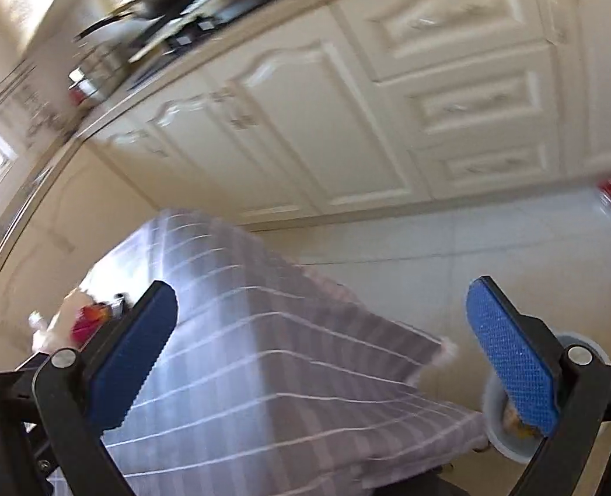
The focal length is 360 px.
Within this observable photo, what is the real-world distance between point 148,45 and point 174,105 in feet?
0.857

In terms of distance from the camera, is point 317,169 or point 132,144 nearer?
point 317,169

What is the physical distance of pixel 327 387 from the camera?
0.287 meters

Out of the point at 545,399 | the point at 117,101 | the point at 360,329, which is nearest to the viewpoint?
the point at 545,399

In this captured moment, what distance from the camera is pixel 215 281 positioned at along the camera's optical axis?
363 millimetres

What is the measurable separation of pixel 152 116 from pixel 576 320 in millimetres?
1377

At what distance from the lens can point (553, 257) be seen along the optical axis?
2.691ft

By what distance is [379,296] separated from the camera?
3.552ft

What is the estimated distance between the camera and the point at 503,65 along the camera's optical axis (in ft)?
1.950

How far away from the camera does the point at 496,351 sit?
0.310 ft

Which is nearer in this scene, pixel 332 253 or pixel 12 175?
pixel 332 253

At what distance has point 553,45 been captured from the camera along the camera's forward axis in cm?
50.7

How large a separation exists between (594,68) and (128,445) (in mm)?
996

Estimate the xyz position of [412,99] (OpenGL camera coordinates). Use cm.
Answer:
(24.8, 33.5, -75.2)

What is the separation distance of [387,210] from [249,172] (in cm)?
47.9

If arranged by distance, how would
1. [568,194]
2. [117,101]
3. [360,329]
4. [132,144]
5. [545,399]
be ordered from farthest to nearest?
[132,144]
[117,101]
[568,194]
[360,329]
[545,399]

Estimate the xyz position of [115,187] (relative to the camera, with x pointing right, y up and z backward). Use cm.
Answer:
(-84.3, 23.3, -142.6)

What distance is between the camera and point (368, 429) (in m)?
0.263

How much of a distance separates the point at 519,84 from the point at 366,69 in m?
0.349

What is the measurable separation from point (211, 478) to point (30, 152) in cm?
202.7

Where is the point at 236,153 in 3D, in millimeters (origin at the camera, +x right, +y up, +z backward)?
(-221, 296, -1104)

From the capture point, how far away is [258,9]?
71.2 cm

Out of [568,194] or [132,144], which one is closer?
[568,194]
